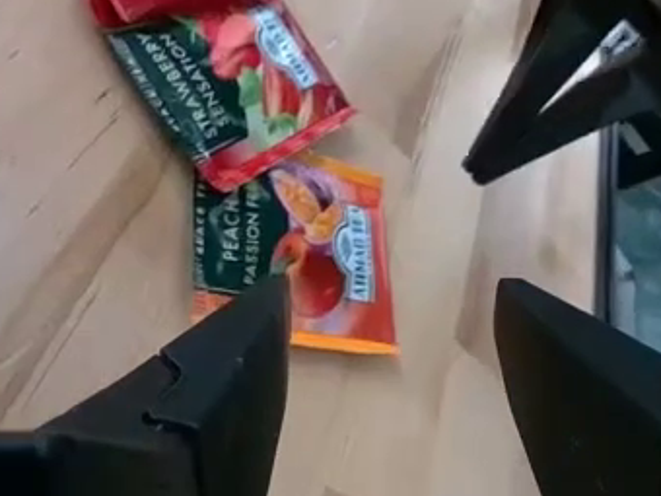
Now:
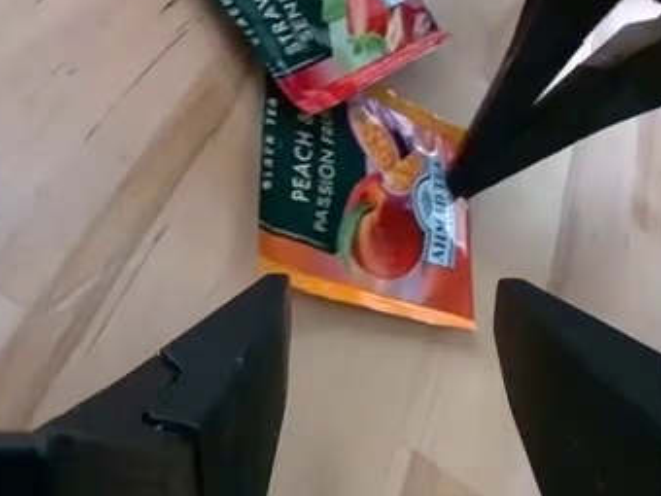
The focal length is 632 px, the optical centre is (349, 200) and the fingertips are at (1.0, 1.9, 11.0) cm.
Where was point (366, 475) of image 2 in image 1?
out of view
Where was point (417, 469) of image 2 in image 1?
out of view
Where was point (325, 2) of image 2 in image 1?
[242, 89]
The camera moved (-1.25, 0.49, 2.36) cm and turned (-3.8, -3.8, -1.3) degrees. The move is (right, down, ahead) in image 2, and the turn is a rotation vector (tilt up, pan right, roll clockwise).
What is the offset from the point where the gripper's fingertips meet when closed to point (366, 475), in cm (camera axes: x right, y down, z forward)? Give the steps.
Same point in image 1: out of view, so can't triangulate
Depth by eye ~ 14.6 cm
Right of the camera = (x - centre x) * depth / focal length = (366 - 349) * 14.6 / 632 = 0.4 cm
Down from the camera = (y - centre y) * depth / focal length = (475 - 200) * 14.6 / 632 = 6.4 cm
From the fingertips = (right, down, depth) - fingertips = (0.4, 6.4, 14.6) - (1.0, 1.9, 11.0) = (-0.6, 4.5, 3.6) cm
Would the fingertips close on that exact spot? no
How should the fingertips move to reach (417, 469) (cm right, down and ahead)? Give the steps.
Same point in image 1: out of view, so can't triangulate
Depth by eye ~ 15.6 cm
Right of the camera = (x - centre x) * depth / focal length = (417 - 349) * 15.6 / 632 = 1.7 cm
Down from the camera = (y - centre y) * depth / focal length = (469 - 200) * 15.6 / 632 = 6.6 cm
From the fingertips = (right, down, depth) - fingertips = (1.7, 6.6, 15.6) - (1.0, 1.9, 11.0) = (0.7, 4.7, 4.6) cm
Would the fingertips close on that exact spot? no
